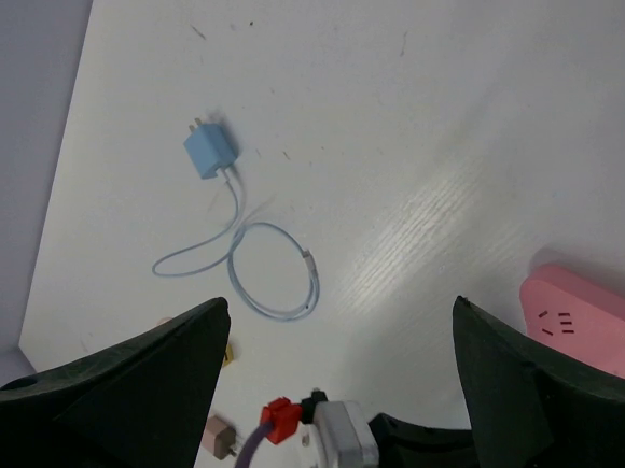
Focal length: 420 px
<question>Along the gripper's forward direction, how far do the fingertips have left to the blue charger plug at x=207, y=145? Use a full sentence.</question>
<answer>The axial distance from the jaws to the blue charger plug at x=207, y=145 is 27.6 cm.</answer>
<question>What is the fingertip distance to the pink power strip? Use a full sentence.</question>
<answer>The pink power strip lies roughly 20.9 cm from the fingertips.</answer>
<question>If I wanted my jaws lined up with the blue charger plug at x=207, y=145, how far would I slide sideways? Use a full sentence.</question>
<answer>To be in line with the blue charger plug at x=207, y=145, the fingertips should slide 14.5 cm to the left.</answer>
